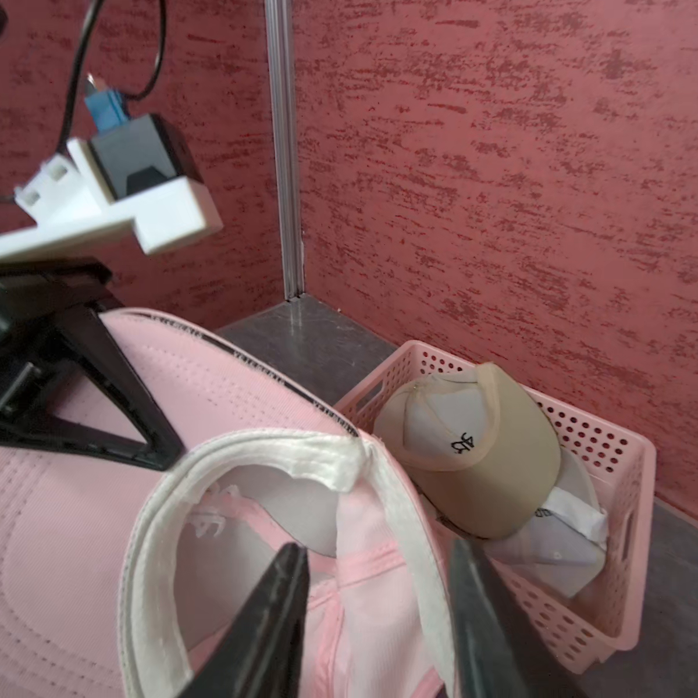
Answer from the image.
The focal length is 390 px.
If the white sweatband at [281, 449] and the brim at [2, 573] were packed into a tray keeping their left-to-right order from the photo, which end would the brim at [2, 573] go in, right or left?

left

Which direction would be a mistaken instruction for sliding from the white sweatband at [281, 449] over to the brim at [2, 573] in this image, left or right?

right

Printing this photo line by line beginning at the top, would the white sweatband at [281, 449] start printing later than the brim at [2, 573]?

no

